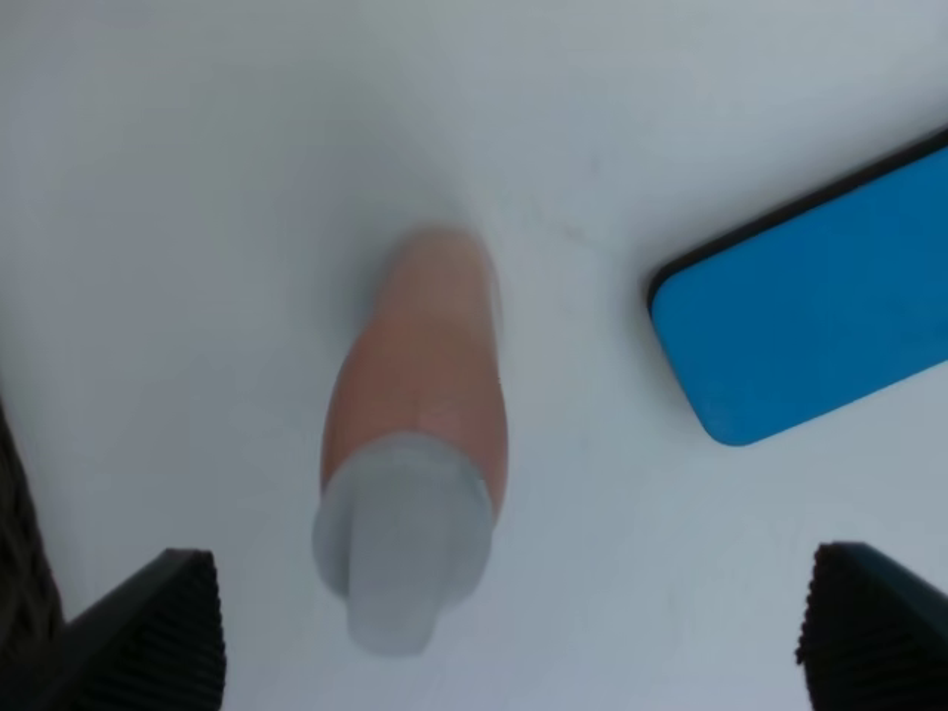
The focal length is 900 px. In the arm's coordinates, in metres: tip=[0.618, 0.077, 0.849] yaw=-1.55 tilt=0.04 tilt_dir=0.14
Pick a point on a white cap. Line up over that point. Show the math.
White cap: at (402, 541)
Where the gripper would land: (502, 504)
Gap right in the picture ≈ -0.015 m
Gap up in the picture ≈ -0.001 m
Picture right, in the arm's axes = (cos(yaw), sin(yaw)) = (cos(-1.55), sin(-1.55)) = (0.021, -1.000)
Picture up, in the arm's axes = (-sin(yaw), cos(yaw)) = (1.000, 0.021)
Move = gap right × picture right + gap up × picture up = -0.015 × (0.021, -1.000) + (-0.001) × (1.000, 0.021) = (-0.001, 0.015) m
New position = tip + move = (0.618, 0.077) + (-0.001, 0.015) = (0.617, 0.092) m
Length of the move = √((-0.001)² + 0.015²) = 0.015 m
Lined up before the move (within 0.02 m)? 0.015 < 0.02, so yes
